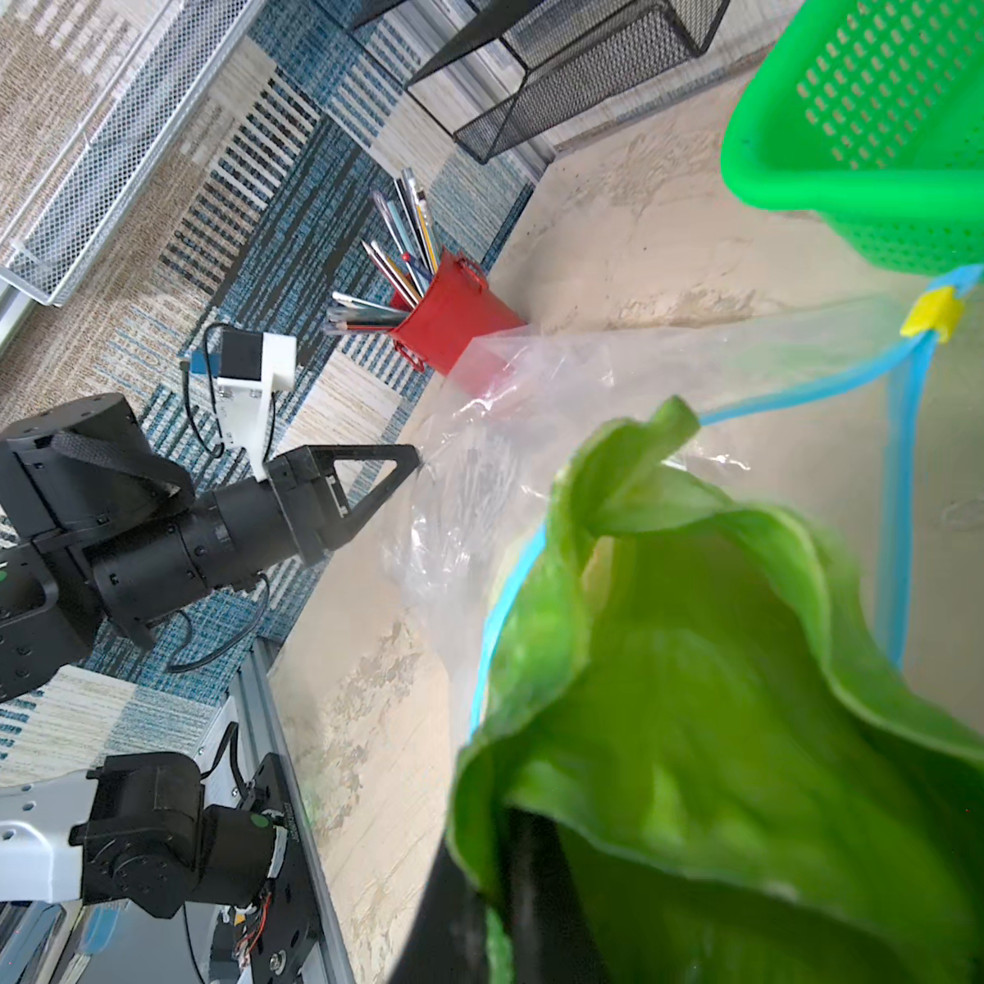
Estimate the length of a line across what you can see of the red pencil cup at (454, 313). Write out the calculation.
Actual span ≈ 10.0 cm
Edges: (404, 357), (487, 285)
Span in the image = √((487 − 404)² + (357 − 285)²) = 110 px
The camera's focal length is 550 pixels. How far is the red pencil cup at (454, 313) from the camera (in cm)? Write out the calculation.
Distance = focal length × actual span ÷ span in the image = 550 × 10.0 ÷ 110 = 50.0 cm
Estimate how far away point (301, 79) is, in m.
0.64
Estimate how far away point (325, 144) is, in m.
0.66
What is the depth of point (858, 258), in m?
0.31
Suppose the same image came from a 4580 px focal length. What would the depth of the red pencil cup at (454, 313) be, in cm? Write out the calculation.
Distance = focal length × actual span ÷ span in the image = 4580 × 10.0 ÷ 110 = 416.4 cm
